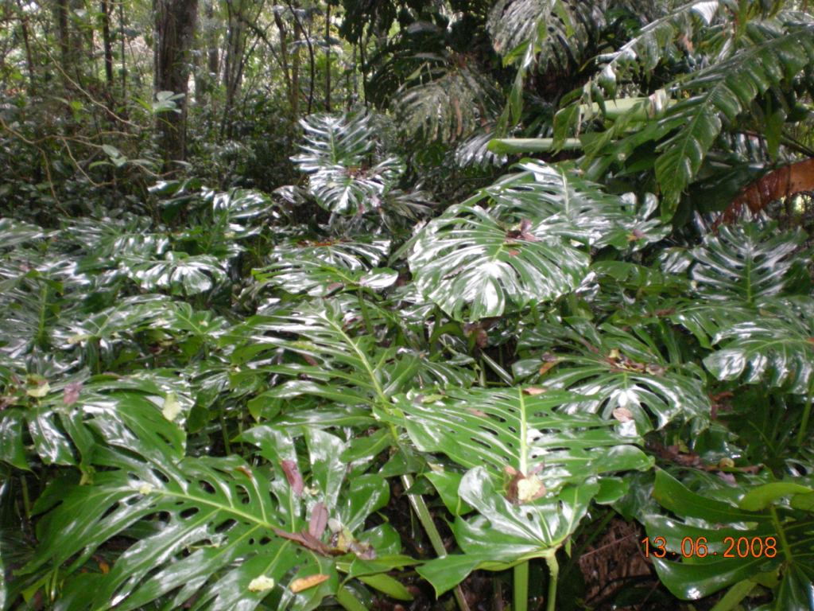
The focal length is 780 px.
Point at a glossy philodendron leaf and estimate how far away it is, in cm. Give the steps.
Pixel: (521, 433)
Edges: (397, 404), (649, 461)
Apparent size = √((649 - 397)² + (461 - 404)²) = 258 px
Physical size ≈ 50.0 cm
Distance = focal length × physical size / apparent size = 780 × 50.0 / 258 = 151.2 cm
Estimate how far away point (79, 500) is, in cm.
148.2
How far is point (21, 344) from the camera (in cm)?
209.1
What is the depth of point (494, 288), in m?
1.746
